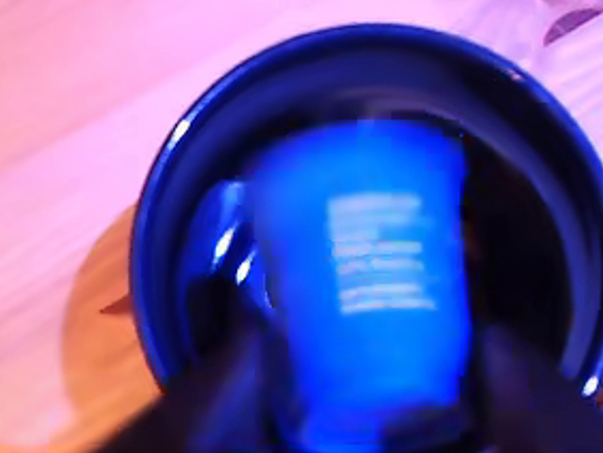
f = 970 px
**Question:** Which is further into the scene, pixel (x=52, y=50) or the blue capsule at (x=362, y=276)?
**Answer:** Pixel (x=52, y=50)

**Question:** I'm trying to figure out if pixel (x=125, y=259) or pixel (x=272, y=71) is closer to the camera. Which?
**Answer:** Pixel (x=272, y=71)

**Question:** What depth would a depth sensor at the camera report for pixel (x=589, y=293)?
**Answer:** 161 mm

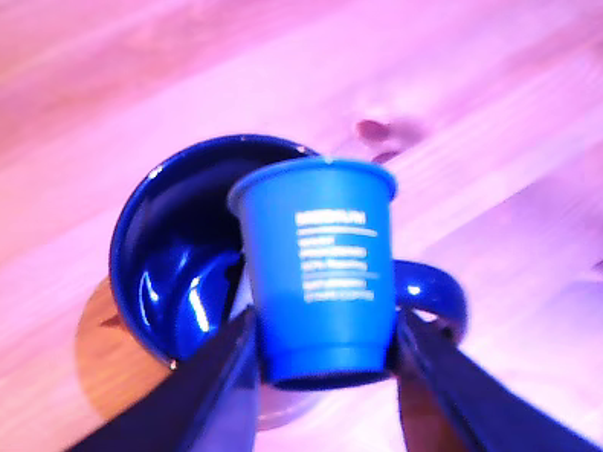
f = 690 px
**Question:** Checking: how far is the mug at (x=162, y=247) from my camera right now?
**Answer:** 262 mm

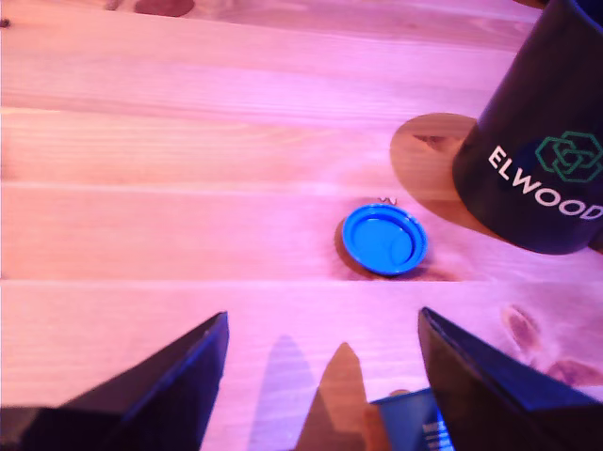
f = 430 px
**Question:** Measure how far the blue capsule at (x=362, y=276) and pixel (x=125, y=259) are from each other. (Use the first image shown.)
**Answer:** 142 mm

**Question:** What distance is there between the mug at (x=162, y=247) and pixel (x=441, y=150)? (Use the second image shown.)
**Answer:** 149 mm

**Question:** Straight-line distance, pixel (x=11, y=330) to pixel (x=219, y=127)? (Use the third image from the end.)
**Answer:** 109 mm

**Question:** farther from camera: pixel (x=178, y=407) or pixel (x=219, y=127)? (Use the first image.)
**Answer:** Pixel (x=219, y=127)

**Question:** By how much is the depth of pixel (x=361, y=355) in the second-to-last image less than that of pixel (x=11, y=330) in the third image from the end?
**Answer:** 130 mm

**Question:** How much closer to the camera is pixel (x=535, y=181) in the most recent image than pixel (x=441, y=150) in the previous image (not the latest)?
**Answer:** 159 mm

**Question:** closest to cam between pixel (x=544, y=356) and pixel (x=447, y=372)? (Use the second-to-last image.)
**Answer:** Pixel (x=447, y=372)

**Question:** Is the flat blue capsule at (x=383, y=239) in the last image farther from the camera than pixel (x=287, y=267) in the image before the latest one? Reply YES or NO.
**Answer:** YES

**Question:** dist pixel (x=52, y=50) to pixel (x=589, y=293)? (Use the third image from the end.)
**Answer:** 167 mm

